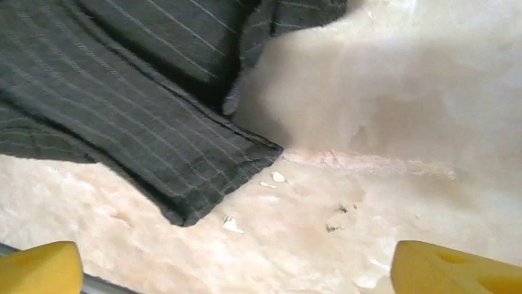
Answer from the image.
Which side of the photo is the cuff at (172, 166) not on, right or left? right
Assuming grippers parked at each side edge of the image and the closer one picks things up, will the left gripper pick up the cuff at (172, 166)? yes
